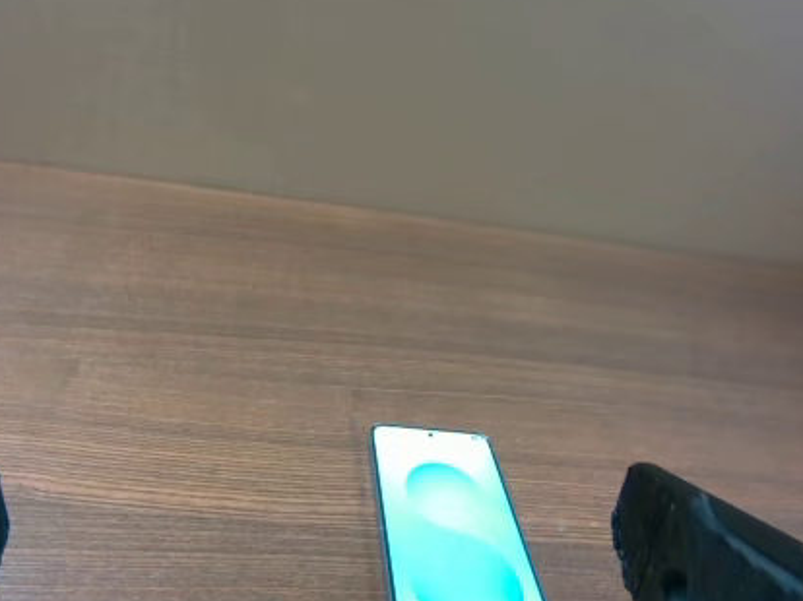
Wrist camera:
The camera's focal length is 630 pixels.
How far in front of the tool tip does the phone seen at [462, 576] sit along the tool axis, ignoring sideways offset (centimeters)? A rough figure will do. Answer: about 12cm
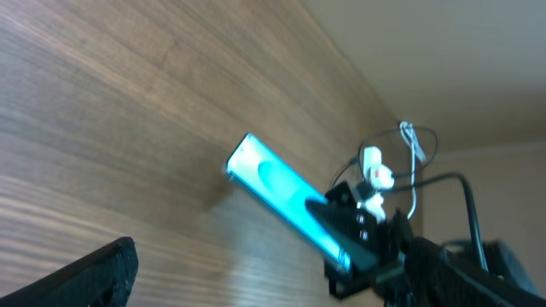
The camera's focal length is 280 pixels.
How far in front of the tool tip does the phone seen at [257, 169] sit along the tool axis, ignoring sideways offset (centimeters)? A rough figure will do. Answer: about 15cm
